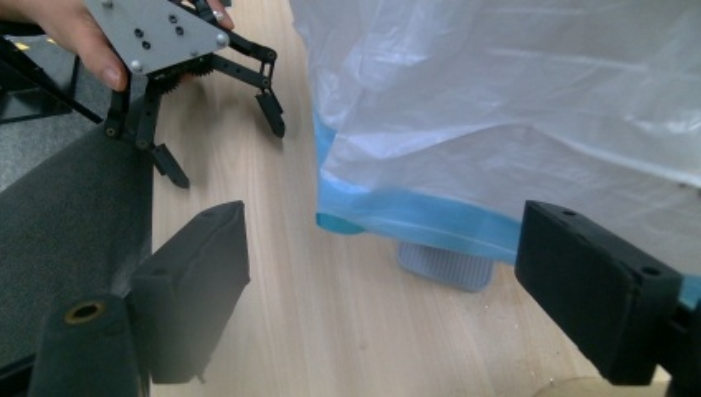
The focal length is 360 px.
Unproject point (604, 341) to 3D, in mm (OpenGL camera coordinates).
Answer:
(50, -28, -69)

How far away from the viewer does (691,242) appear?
87mm

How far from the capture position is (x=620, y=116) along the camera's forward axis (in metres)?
0.082

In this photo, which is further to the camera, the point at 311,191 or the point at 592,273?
the point at 311,191

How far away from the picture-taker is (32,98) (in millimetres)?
1128

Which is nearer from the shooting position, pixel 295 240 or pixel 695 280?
pixel 695 280

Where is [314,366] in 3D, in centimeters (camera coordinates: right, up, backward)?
(-2.5, -11.8, -25.2)

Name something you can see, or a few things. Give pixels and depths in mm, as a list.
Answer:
- blue hem [414,217]: 128 mm

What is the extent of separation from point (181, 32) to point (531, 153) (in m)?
0.218

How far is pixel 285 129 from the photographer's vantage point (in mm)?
311

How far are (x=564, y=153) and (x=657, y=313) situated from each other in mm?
44

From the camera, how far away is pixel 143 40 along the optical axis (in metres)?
0.216

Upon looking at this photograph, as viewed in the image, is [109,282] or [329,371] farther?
[109,282]

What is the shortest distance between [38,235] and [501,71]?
16.53 inches

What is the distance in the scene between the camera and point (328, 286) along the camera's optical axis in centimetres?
27.4

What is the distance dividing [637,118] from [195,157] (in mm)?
316

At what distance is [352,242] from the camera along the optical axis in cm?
28.8

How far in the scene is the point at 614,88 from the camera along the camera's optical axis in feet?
0.265
